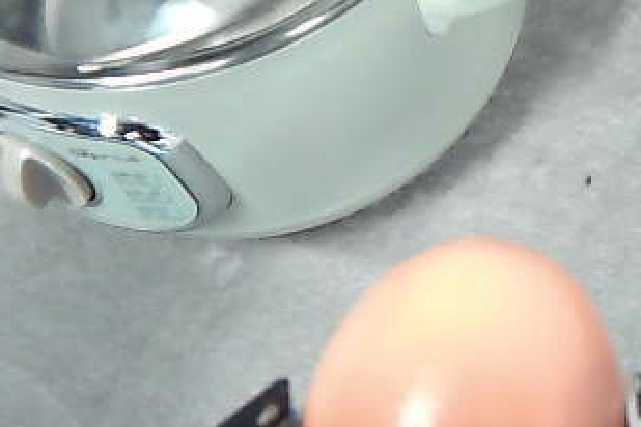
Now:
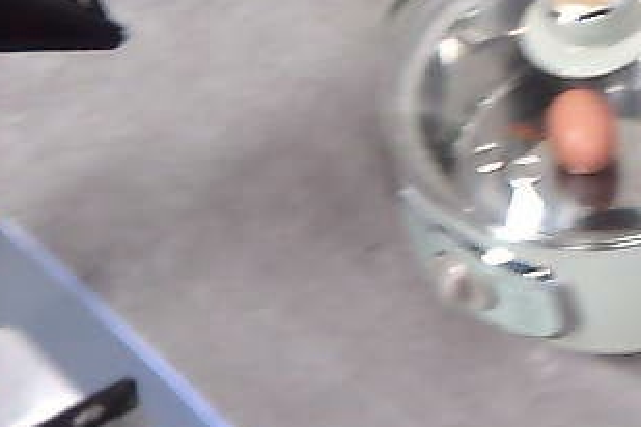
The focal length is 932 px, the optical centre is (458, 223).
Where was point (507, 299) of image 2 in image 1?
[112, 182]
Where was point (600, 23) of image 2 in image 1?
out of view
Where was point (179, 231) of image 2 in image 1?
out of view
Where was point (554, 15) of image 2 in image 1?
out of view
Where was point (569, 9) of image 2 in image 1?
out of view
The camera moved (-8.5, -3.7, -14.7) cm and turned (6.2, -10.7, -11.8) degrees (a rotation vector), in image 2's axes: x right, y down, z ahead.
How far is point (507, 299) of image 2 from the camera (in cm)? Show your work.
Same point in image 1: (112, 182)
Lens distortion: small
Without the rotation = (112, 182) rotated by (-6.2, 10.7, 11.8) degrees = (303, 233)
Disparity in x = 303 − 507 = -204 px
Pixels from centre = 303 − 458 = -155 px
Depth = (focal length × move right − pixels from centre × move ahead) ÷ disparity = (932 × (-8.5) − (-155) × (-14.7)) ÷ (-204) = (-7922 − 2278.5) ÷ (-204) = -10200.5 ÷ (-204) = 50.0 cm
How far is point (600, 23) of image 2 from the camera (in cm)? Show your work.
Same point in image 1: out of view, so can't triangulate
Estimated depth ≈ 45.4 cm
